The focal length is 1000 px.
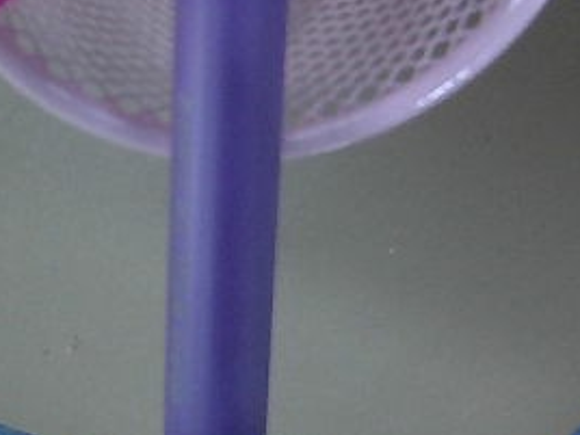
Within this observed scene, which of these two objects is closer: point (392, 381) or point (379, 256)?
point (379, 256)

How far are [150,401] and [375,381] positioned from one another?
0.236 feet

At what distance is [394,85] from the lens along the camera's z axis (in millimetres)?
150

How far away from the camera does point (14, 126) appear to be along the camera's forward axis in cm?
25.5

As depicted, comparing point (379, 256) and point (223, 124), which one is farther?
point (379, 256)

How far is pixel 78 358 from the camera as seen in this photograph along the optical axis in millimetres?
311

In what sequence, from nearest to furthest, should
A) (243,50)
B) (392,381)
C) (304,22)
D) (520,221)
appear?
(243,50)
(304,22)
(520,221)
(392,381)

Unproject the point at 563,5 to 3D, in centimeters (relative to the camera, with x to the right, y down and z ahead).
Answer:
(6.4, -5.1, 24.8)

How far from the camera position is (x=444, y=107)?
264mm

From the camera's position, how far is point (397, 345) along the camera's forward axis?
1.042ft

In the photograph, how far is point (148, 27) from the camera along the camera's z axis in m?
0.161

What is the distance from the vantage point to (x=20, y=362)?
310mm

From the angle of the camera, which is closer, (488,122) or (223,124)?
(223,124)

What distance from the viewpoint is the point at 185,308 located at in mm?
143

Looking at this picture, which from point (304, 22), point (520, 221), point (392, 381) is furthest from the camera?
point (392, 381)

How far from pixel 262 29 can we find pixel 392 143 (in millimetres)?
145

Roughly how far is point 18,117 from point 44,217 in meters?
0.034

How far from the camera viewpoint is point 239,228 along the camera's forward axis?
13.7 centimetres

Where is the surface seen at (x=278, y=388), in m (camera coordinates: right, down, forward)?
(-0.004, 0.054, 0.326)

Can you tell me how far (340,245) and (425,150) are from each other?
0.038 meters

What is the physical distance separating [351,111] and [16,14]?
0.169 feet

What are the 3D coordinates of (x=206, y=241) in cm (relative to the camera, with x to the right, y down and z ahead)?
(-1.1, 0.3, 13.8)

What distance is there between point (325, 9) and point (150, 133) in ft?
0.142
